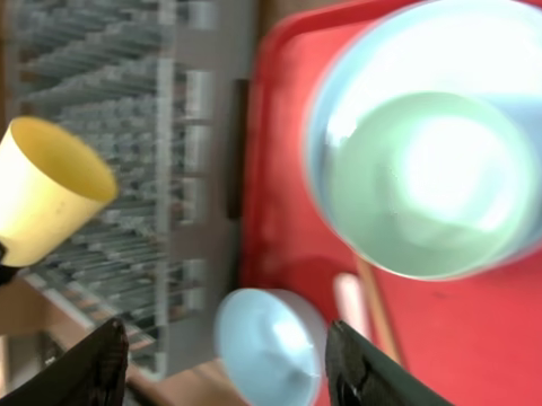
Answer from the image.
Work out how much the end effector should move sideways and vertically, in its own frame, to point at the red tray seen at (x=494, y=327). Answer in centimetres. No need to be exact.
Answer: right 18 centimetres, down 11 centimetres
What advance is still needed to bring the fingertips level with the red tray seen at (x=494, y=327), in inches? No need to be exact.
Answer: approximately 5 inches
